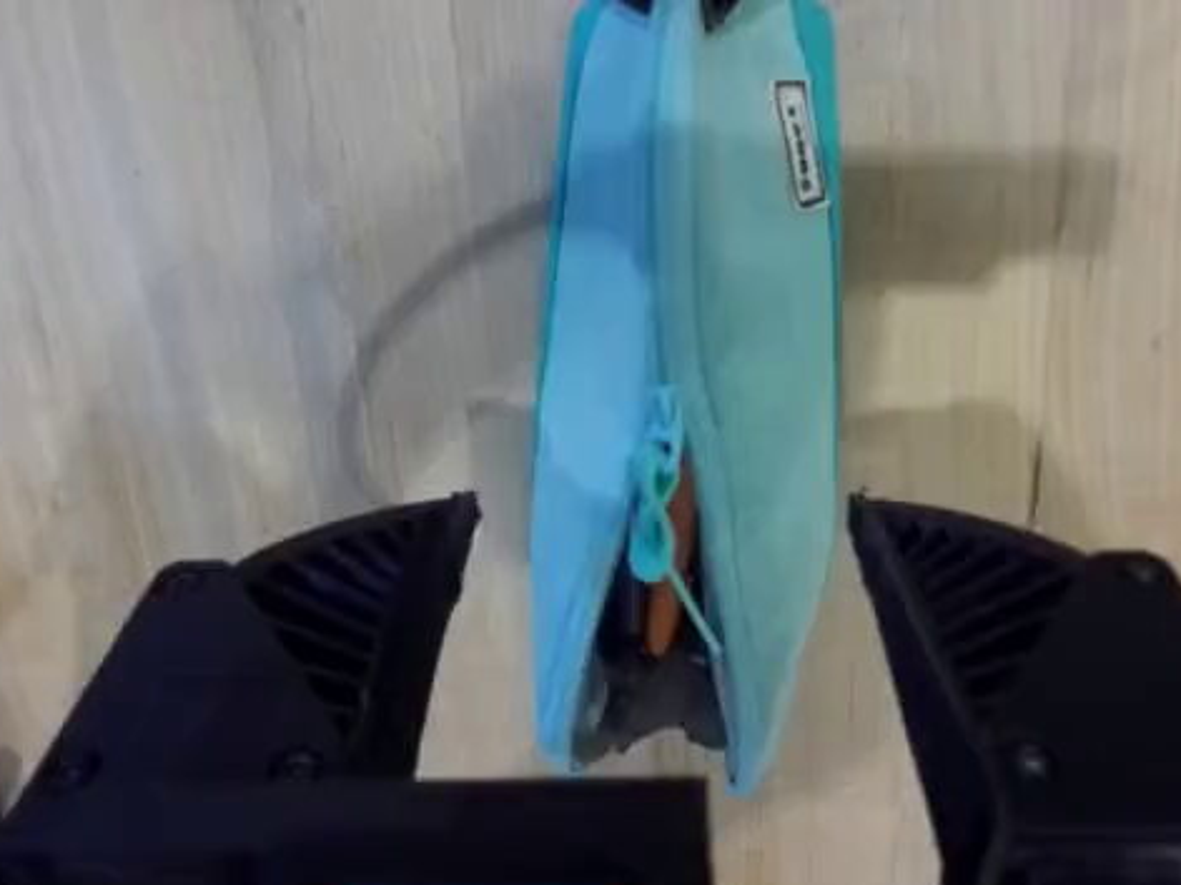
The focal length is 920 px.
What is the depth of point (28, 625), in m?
0.357
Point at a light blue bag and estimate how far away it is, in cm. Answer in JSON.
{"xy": [690, 304], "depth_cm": 20.5}
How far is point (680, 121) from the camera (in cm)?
19.3
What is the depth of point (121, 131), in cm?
29.7
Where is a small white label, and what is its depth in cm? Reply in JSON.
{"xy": [791, 99], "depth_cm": 23.6}
